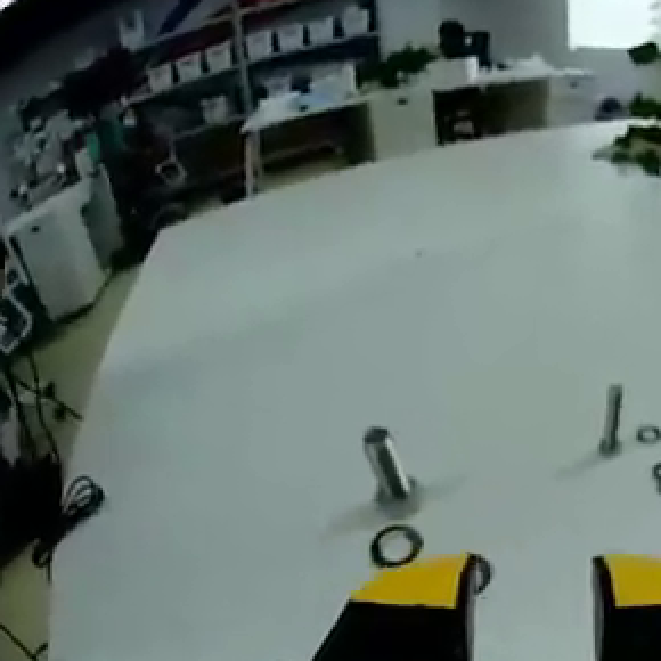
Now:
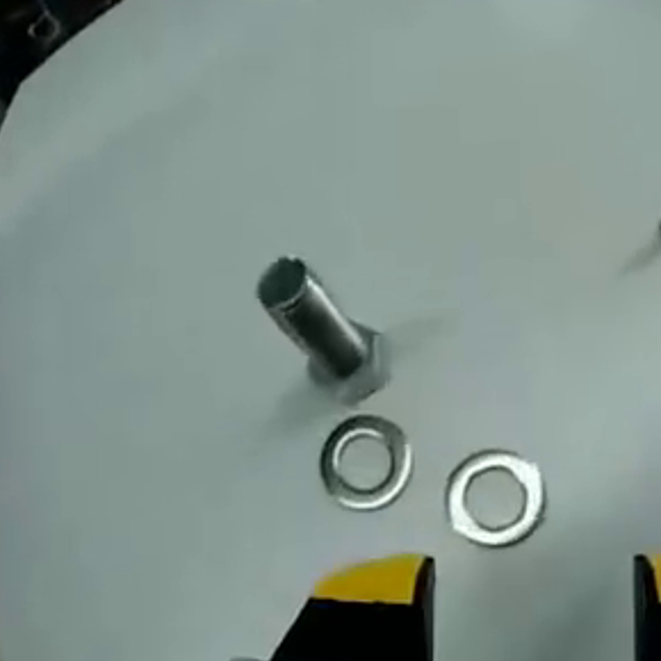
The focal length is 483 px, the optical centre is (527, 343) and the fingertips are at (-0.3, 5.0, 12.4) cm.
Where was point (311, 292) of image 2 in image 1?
[387, 446]
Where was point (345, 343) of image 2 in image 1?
[399, 481]
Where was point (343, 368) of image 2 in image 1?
[397, 494]
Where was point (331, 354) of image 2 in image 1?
[392, 483]
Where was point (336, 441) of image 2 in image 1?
[382, 535]
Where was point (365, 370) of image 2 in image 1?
[407, 501]
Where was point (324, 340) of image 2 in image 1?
[390, 474]
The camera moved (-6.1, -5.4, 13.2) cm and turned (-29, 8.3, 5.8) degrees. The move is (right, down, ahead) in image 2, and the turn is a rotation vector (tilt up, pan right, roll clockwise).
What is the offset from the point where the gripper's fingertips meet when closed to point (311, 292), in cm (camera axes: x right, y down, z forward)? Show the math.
Same point in image 1: (387, 446)
Lens distortion: too large to triangulate
Depth ≈ 13.1 cm
Right of the camera ≈ -6.3 cm
Down from the camera ≈ -1.5 cm
Offset = (right, down, depth) − fingertips = (-6.3, -1.5, 13.1) − (-0.3, 5.0, 12.4) = (-6.0, -6.5, 0.7) cm
Between the fingers? no
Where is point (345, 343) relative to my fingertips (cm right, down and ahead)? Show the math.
Same point in image 1: (399, 481)
Lens distortion: too large to triangulate
Depth ≈ 15.9 cm
Right of the camera ≈ -6.3 cm
Down from the camera ≈ 0.0 cm
Offset = (right, down, depth) − fingertips = (-6.3, 0.0, 15.9) − (-0.3, 5.0, 12.4) = (-6.0, -5.0, 3.5) cm
Between the fingers? no
